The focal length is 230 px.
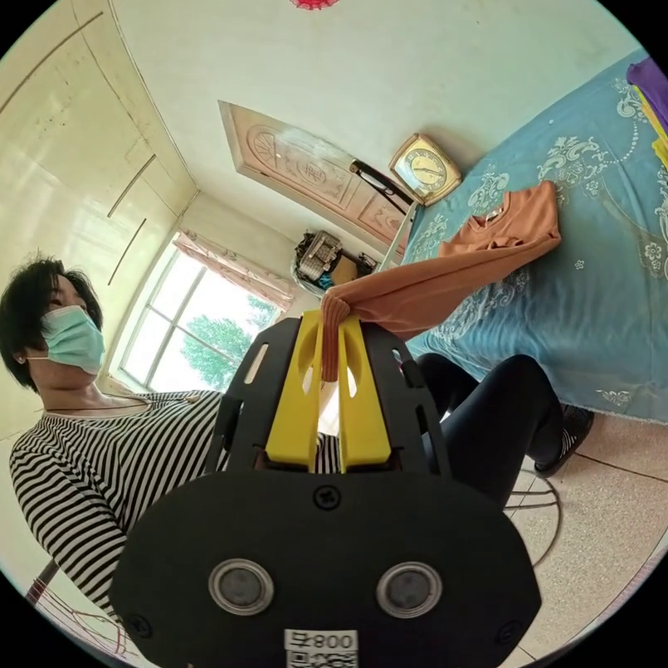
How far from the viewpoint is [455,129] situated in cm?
90.8

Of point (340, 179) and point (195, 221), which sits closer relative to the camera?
point (340, 179)

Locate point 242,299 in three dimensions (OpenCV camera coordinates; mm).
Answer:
(-1641, -600, 3954)

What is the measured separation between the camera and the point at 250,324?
13.154ft

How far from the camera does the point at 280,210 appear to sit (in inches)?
120.25

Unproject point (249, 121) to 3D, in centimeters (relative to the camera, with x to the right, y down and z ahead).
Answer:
(-82.2, -204.8, 158.1)

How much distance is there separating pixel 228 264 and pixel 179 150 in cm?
205.5

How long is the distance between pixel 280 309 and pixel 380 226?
2.15 m

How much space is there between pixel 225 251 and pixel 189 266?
0.88 meters

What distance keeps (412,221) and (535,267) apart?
4.186 feet

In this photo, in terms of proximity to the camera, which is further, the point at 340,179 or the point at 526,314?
the point at 340,179

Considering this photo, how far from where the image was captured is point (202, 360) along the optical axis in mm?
3960

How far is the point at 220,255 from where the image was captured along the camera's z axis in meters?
3.54

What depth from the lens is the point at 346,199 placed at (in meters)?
2.32

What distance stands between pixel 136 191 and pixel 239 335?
290.4 centimetres

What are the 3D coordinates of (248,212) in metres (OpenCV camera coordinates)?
(-1.498, -2.102, 3.561)

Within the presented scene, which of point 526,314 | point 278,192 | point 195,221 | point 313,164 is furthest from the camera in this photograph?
point 195,221

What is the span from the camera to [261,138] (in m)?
1.80

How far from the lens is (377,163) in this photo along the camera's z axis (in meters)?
1.51

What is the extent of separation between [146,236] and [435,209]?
4.13m

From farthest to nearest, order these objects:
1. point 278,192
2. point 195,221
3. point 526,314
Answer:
point 195,221, point 278,192, point 526,314

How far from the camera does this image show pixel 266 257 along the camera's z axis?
3788mm

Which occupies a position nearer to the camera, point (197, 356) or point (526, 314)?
point (526, 314)
